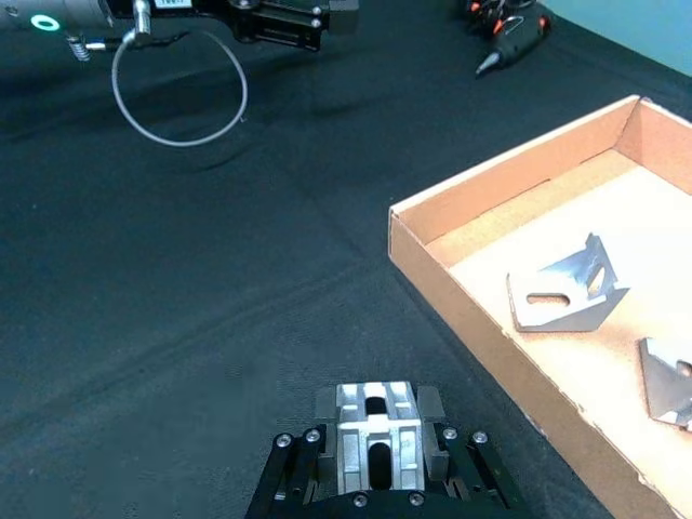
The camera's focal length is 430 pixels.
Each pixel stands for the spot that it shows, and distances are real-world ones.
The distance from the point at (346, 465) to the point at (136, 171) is 10.6 inches.
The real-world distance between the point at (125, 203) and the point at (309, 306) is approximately 6.3 inches.
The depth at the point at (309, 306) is 9.4 inches.
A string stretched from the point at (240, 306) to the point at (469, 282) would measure 5.1 inches.
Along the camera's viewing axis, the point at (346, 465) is 5.6 inches out.
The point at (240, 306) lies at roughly 9.4 inches from the camera.
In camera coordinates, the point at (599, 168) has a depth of 11.7 inches.
